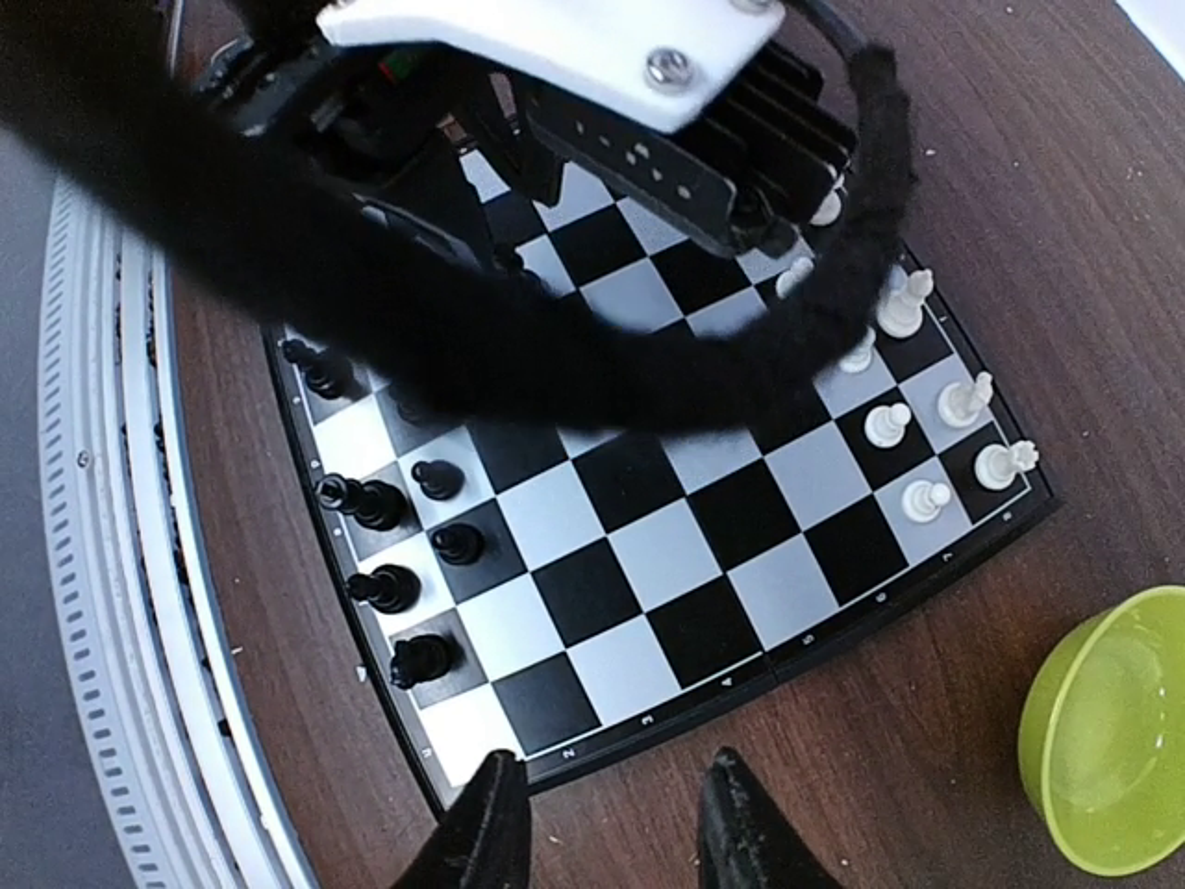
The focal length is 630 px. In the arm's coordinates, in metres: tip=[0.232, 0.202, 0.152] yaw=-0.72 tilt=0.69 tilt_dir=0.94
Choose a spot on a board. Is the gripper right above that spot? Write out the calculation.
Board: at (660, 578)
Spot straight below the gripper: (639, 687)
Offset right in the image ~ 0.008 m
Offset up in the image ~ 0.039 m
Image right, in the arm's axes = (cos(yaw), sin(yaw)) = (cos(-0.72), sin(-0.72)) = (0.752, -0.659)
Image up, in the arm's axes = (-sin(yaw), cos(yaw)) = (0.659, 0.752)
Move = offset right * image right + offset up * image up = 0.008 * (0.752, -0.659) + 0.039 * (0.659, 0.752) = (0.032, 0.024) m
Target = tip + move = (0.232, 0.202) + (0.032, 0.024) = (0.264, 0.226) m
Distance to move = sqrt(0.032**2 + 0.024**2) = 0.040 m
Lined up (within 0.02 m)? 0.040 >= 0.02, so no
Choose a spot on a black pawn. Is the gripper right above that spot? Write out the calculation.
Black pawn: at (421, 658)
Spot straight below the gripper: (639, 687)
Offset right in the image ~ -0.077 m
Offset up in the image ~ 0.010 m
Image right, in the arm's axes = (cos(yaw), sin(yaw)) = (cos(-0.72), sin(-0.72)) = (0.752, -0.659)
Image up, in the arm's axes = (-sin(yaw), cos(yaw)) = (0.659, 0.752)
Move = offset right * image right + offset up * image up = -0.077 * (0.752, -0.659) + 0.010 * (0.659, 0.752) = (-0.051, 0.058) m
Target = tip + move = (0.232, 0.202) + (-0.051, 0.058) = (0.181, 0.260) m
Distance to move = sqrt((-0.051)**2 + 0.058**2) = 0.077 m
Lined up (within 0.02 m)? 0.077 >= 0.02, so no
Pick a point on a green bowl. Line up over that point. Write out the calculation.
Green bowl: at (1104, 708)
Spot straight below the gripper: (639, 687)
Offset right in the image ~ 0.203 m
Offset up in the image ~ -0.035 m
Image right, in the arm's axes = (cos(yaw), sin(yaw)) = (cos(-0.72), sin(-0.72)) = (0.752, -0.659)
Image up, in the arm's axes = (-sin(yaw), cos(yaw)) = (0.659, 0.752)
Move = offset right * image right + offset up * image up = 0.203 * (0.752, -0.659) + (-0.035) * (0.659, 0.752) = (0.130, -0.160) m
Target = tip + move = (0.232, 0.202) + (0.130, -0.160) = (0.362, 0.042) m
Distance to move = sqrt(0.130**2 + (-0.160)**2) = 0.206 m
Lined up to begin with (within 0.02 m)? 0.206 >= 0.02, so no
